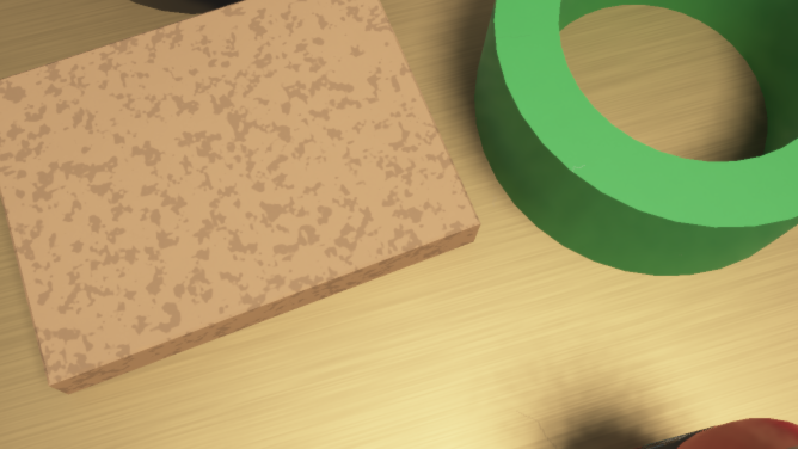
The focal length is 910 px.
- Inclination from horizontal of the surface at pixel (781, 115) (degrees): 90
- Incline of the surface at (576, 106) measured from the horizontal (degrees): 0
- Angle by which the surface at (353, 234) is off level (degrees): 0
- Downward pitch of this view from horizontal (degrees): 72
